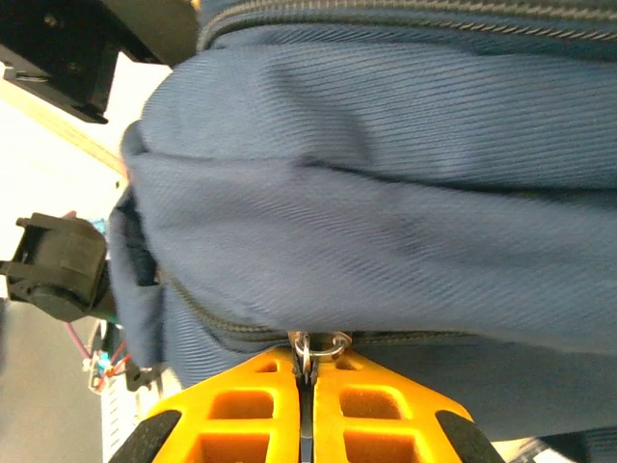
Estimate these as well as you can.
[request] What distance is there between the surface at 405,192 and the surface at 56,220 (mm)? A rough figure will do.
[reply] 390
[request] How much is the distance from the surface at 145,36 to the surface at 557,59 (mm)? A rough figure will do.
[reply] 125
[request] Give the depth of the surface at 470,152 relative to the camera. [mm] A rough figure will do.
[reply] 63
[request] Camera-to-surface at 179,40 range (mm)? A rough figure will do.
[reply] 130
